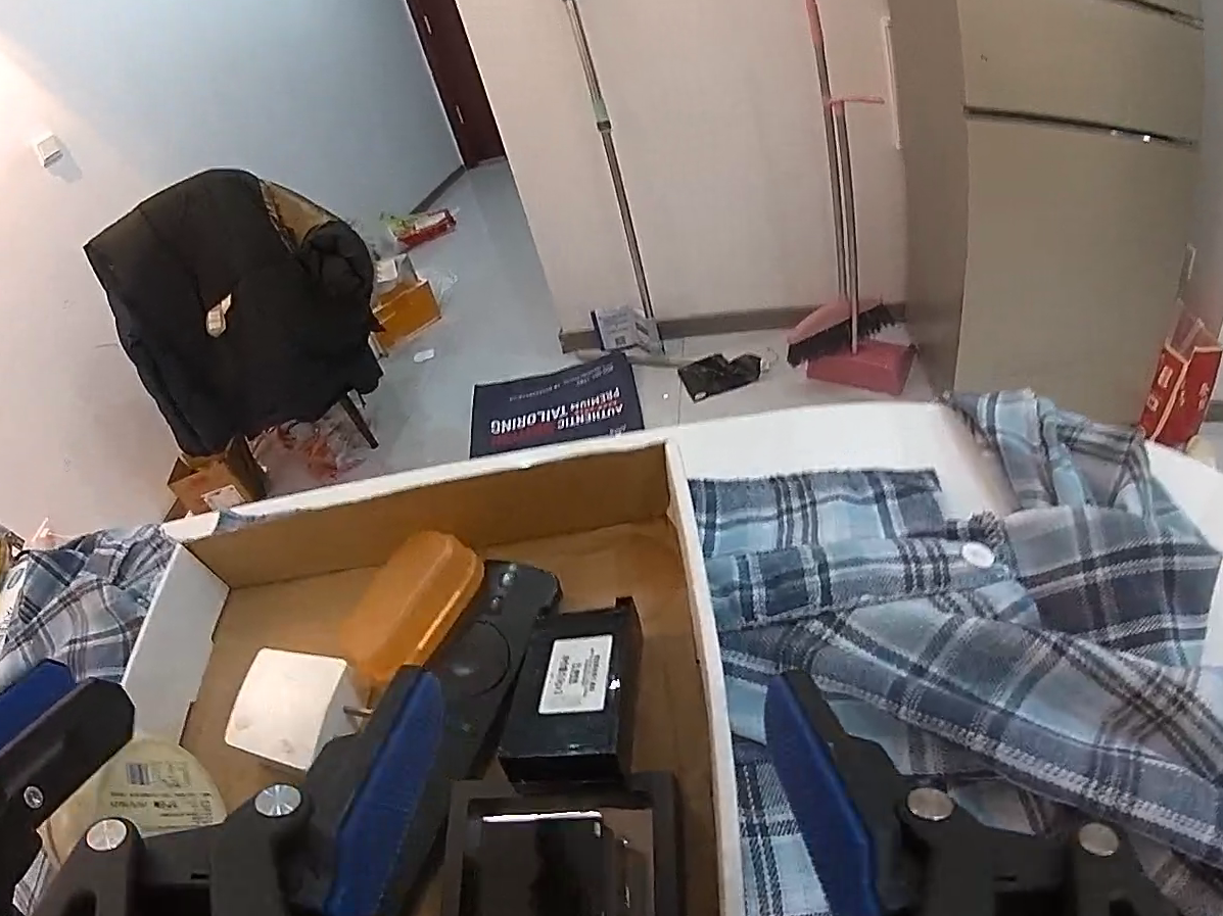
- In a horizontally flipped print of this photo, which half, right or left, should you tell a friend to check for the part of the plaid shirt at pixel (1009,641)?
= left
- With col = int(2 * x / width), which index would the white charger block at pixel (289,718) get, column 1 or column 0?
= column 0
- Pushed sideways the short way to the frame's border, which border does the round tan tin at pixel (167,789) hit, left or right?
= left
- Trading the positions of the white charger block at pixel (289,718) and the black labelled adapter at pixel (585,692), which of them, the black labelled adapter at pixel (585,692) or the white charger block at pixel (289,718), moves to the right?
= the white charger block
- Of the left or right border of the picture, which does the orange soap bar at pixel (412,606) sit away from?
= right
